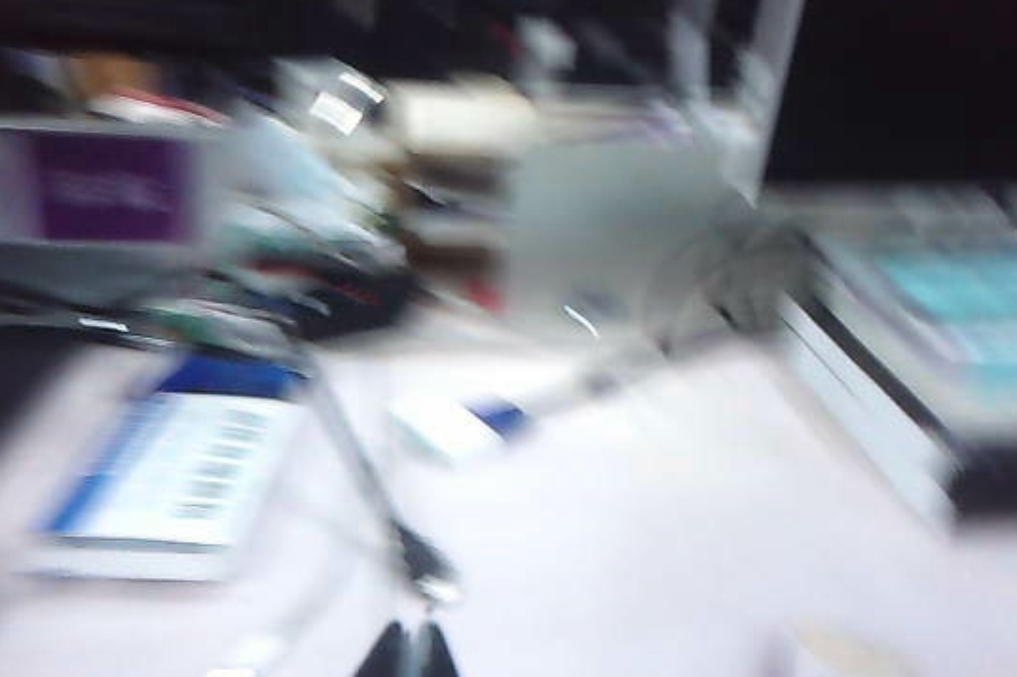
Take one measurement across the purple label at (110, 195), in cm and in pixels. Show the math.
Physical size ≈ 7.4 cm
Edges: (110, 239), (112, 136)
Apparent size = √((112 - 110)² + (239 - 136)²) = 103 px
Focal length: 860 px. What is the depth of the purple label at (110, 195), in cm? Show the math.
Distance = focal length · physical size / apparent size = 860 · 7.4 / 103 = 61.8 cm
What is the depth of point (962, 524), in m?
0.512
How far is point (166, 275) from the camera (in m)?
0.637
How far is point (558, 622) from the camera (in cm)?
42.0
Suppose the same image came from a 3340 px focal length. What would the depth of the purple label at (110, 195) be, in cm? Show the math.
Distance = focal length · physical size / apparent size = 3340 · 7.4 / 103 = 240.0 cm
